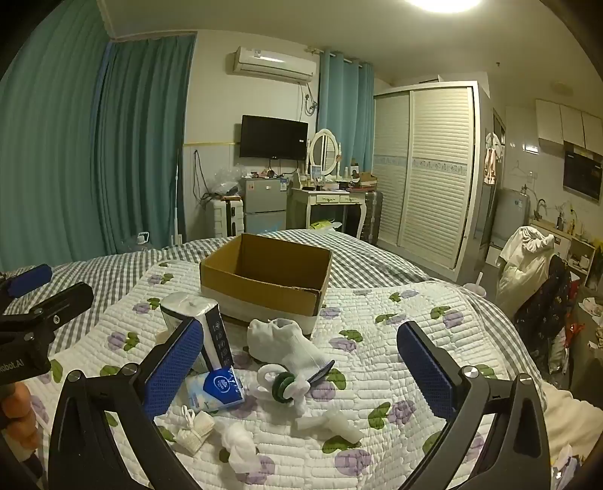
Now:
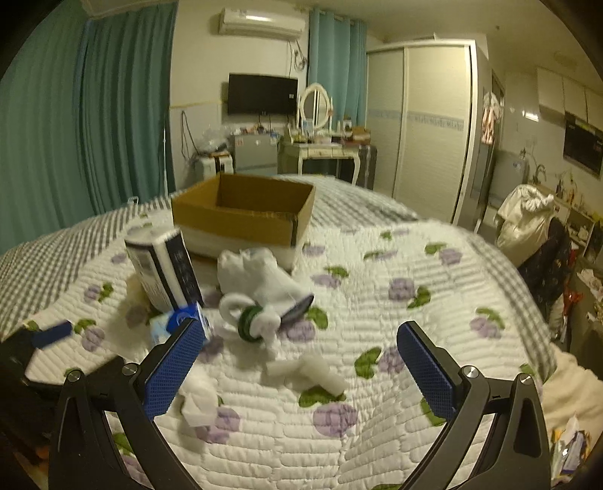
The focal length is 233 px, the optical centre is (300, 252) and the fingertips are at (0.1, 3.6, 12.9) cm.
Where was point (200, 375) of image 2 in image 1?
[241, 430]
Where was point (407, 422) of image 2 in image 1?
[411, 462]
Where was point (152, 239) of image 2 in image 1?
[193, 311]
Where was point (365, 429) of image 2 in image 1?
[378, 468]
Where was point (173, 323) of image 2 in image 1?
[209, 384]
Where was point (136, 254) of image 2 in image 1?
[174, 320]
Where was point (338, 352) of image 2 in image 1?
[355, 408]
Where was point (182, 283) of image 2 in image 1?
[218, 348]
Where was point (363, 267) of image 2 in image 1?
[375, 331]
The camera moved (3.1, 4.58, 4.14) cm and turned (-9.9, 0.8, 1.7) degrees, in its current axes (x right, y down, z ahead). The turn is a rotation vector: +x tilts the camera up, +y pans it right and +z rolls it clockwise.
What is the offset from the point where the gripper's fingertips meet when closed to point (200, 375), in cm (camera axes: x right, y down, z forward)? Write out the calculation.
In image 1: (241, 430)
Lens distortion: large, but it mostly cancels out here
With the camera's turn undone = (241, 430) rotated by (9.9, -0.8, -1.7) degrees = (248, 375)
Shift in x = 248 − 200 = 48 px
Pixels from centre = 248 − 300 = -52 px
Depth = (focal length × move right − pixels from centre × move ahead) ÷ shift = (233 × 3.1 − (-52) × 4.14) ÷ 48 = (722.3 − (-215.28)) ÷ 48 = 937.58 ÷ 48 = 19.5 cm
Right of the camera ≈ -10.1 cm
Down from the camera ≈ 12.3 cm
Offset = (right, down, depth) − fingertips = (-10.1, 12.3, 19.5) − (0.1, 3.6, 12.9) = (-10.2, 8.7, 6.6) cm
Between the fingers? no
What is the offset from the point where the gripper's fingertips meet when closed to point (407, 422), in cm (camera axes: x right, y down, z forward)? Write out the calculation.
In image 1: (411, 462)
Lens distortion: too large to triangulate
Estimated depth ≈ 14.7 cm
Right of the camera ≈ 9.3 cm
Down from the camera ≈ 14.9 cm
Offset = (right, down, depth) − fingertips = (9.3, 14.9, 14.7) − (0.1, 3.6, 12.9) = (9.2, 11.3, 1.8) cm
Between the fingers? no
